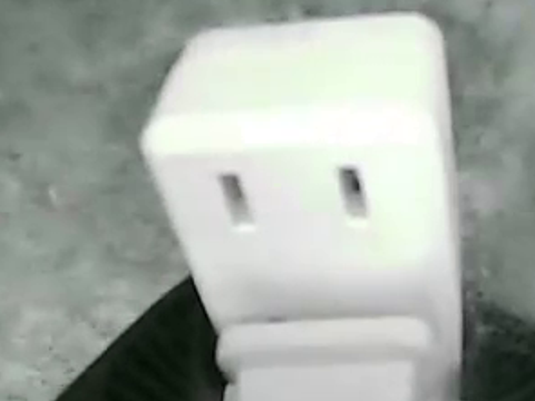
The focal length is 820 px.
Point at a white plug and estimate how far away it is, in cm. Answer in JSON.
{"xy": [298, 140], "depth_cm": 9.0}
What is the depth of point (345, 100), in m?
0.092
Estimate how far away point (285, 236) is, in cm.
9.8
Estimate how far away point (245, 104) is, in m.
0.091
